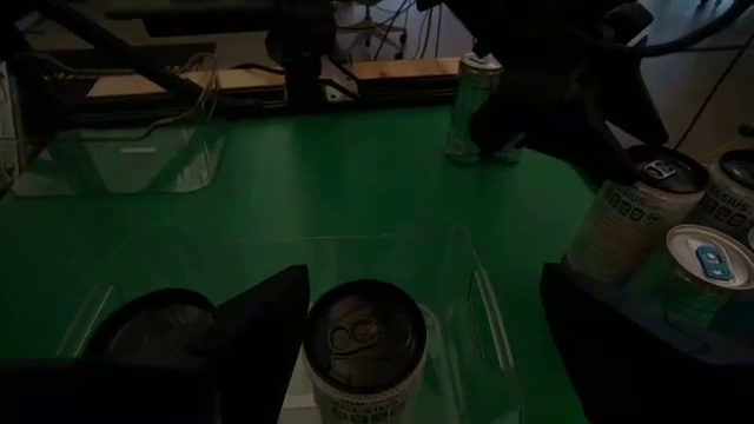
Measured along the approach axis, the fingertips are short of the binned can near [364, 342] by 0.041 m.
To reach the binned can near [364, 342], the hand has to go left.
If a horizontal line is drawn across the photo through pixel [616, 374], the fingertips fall above it.
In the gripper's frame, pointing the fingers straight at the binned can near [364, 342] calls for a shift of 0.017 m to the left and 0.055 m down.
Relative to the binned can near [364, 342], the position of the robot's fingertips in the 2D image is higher.
